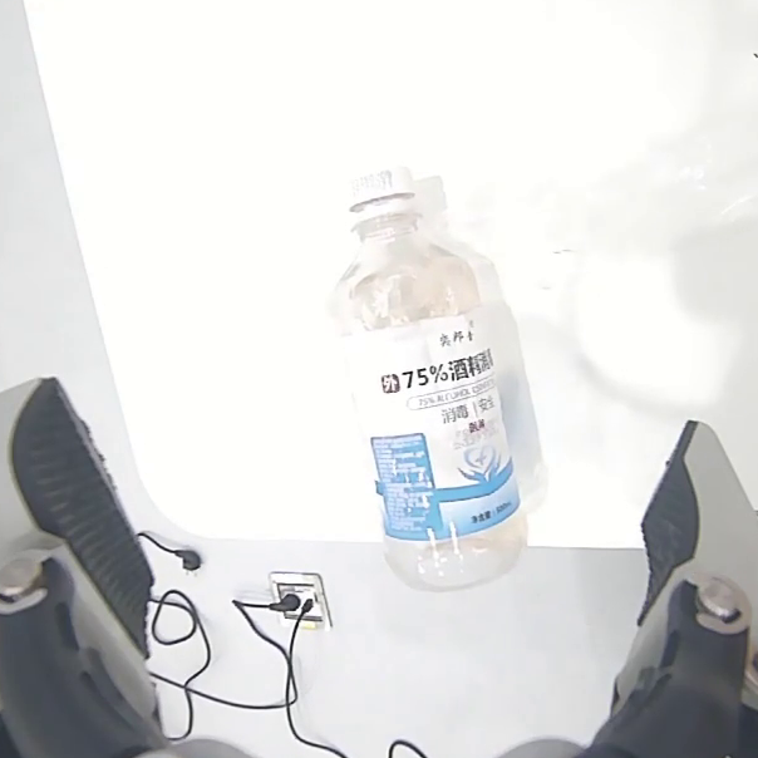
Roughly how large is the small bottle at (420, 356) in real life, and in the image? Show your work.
True size ≈ 19.3 cm
Opposite edges: (381, 172), (470, 585)
Size in the image = sqrt((470 - 381)^2 + (585 - 172)^2) = 422 px
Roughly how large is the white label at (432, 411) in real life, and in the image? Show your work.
True size ≈ 9.0 cm
Opposite edges: (415, 324), (457, 535)
Size in the image = sqrt((457 - 415)^2 + (535 - 324)^2) = 215 px
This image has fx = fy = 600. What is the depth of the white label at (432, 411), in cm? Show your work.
Distance from the camera = focal length * true size / size in the image = 600 * 9.0 / 215 = 25.1 cm
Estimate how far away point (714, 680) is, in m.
0.076
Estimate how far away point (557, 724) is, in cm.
100.6
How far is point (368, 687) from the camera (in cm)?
115.0
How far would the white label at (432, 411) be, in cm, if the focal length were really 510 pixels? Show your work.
Distance from the camera = focal length * true size / size in the image = 510 * 9.0 / 215 = 21.3 cm
